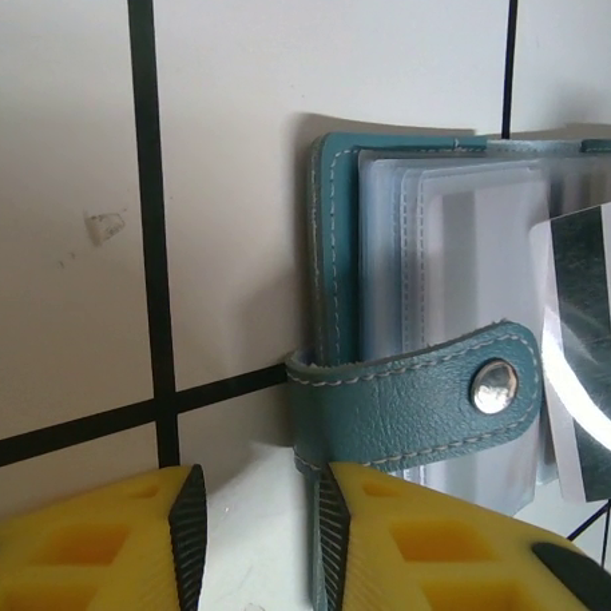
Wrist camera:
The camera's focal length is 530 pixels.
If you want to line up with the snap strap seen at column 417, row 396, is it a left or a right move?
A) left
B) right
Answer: B) right
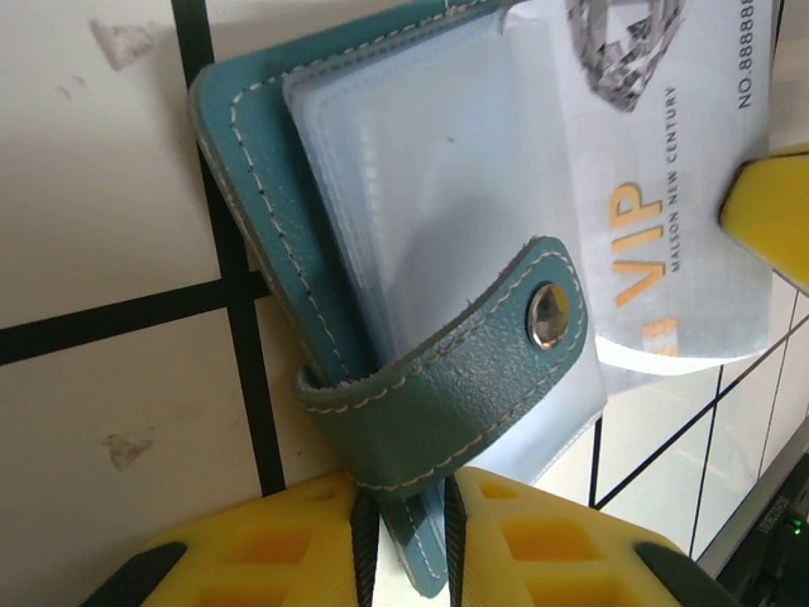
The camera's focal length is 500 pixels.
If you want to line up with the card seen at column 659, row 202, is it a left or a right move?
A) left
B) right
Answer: B) right
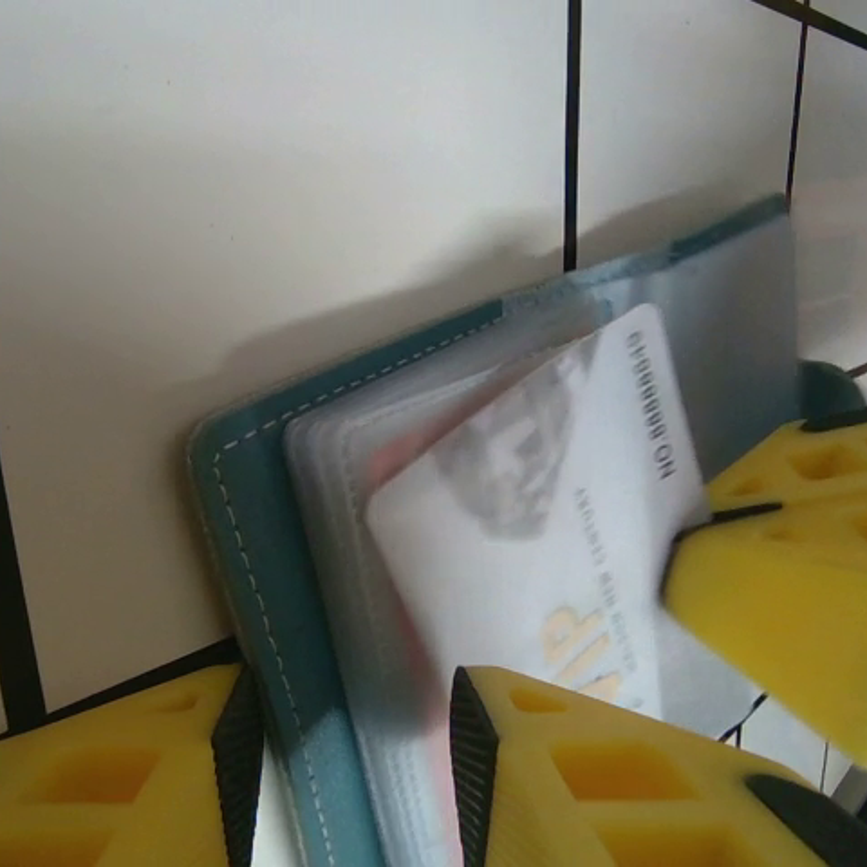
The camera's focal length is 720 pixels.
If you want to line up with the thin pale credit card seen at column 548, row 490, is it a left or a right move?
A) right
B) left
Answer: A) right
